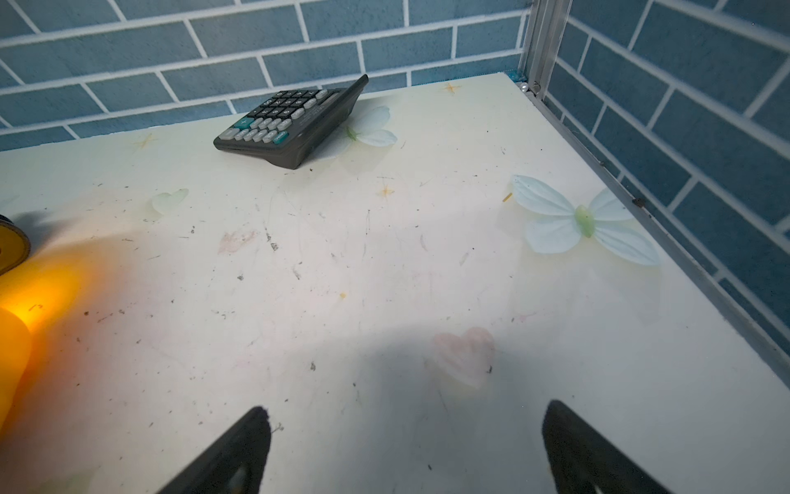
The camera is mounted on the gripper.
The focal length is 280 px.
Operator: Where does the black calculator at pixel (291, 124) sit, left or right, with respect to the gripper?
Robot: The answer is left.
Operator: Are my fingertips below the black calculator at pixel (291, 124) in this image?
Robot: Yes.
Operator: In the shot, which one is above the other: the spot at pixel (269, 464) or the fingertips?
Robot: The fingertips appear above the spot at pixel (269, 464) in the shot.
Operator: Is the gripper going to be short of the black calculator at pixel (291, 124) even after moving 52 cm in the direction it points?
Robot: No
